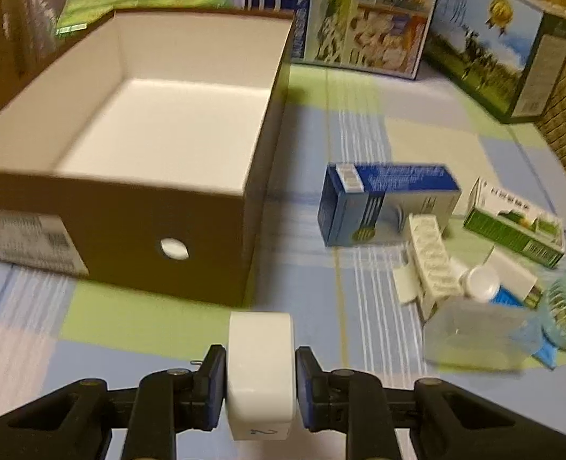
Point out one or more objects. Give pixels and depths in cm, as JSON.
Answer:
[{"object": "checked tablecloth", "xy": [5, 335], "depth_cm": 25.9}]

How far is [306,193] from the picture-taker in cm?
40.2

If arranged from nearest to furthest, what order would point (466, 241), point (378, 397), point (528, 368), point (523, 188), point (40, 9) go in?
point (378, 397) → point (528, 368) → point (466, 241) → point (523, 188) → point (40, 9)

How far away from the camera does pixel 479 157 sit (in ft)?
1.599

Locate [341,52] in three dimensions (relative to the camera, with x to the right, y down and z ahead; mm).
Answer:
(93, -280, 581)

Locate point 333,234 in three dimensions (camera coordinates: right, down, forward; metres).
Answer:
(0.044, 0.004, 0.347)

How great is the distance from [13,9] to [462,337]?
1933 millimetres

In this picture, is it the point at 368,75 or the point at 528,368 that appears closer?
the point at 528,368

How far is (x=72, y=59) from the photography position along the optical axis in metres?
0.384

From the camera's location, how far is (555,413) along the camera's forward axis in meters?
0.255

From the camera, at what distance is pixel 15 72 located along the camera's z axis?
3.462ft

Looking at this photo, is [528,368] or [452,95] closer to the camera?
[528,368]

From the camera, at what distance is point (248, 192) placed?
235mm

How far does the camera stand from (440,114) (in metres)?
0.550

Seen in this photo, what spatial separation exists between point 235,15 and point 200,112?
0.136 meters

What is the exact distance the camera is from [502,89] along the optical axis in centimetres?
53.4

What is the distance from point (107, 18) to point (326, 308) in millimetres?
451

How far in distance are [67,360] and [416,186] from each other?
315 millimetres
